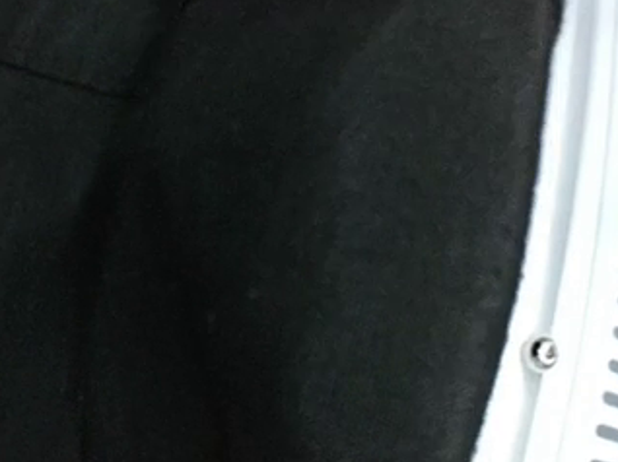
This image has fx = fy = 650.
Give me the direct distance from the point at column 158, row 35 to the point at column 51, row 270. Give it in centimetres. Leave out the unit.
7.0
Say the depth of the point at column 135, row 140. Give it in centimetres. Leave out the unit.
15.8
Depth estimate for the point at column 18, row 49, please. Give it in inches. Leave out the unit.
6.5
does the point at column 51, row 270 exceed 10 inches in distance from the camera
No
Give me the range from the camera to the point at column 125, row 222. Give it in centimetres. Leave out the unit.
14.8
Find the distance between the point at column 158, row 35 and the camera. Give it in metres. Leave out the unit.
0.172
